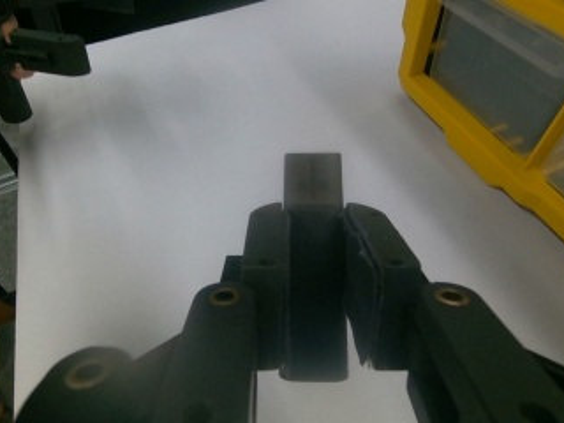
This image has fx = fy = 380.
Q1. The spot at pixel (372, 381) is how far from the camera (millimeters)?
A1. Roughly 207 millimeters from the viewpoint.

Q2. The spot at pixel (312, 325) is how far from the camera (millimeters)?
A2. Roughly 89 millimeters from the viewpoint.

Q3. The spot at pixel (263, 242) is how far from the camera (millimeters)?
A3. Roughly 80 millimeters from the viewpoint.

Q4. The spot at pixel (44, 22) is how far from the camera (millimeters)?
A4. Roughly 286 millimeters from the viewpoint.

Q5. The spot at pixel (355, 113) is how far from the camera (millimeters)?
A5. Roughly 335 millimeters from the viewpoint.

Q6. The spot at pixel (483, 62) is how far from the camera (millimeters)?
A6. Roughly 262 millimeters from the viewpoint.

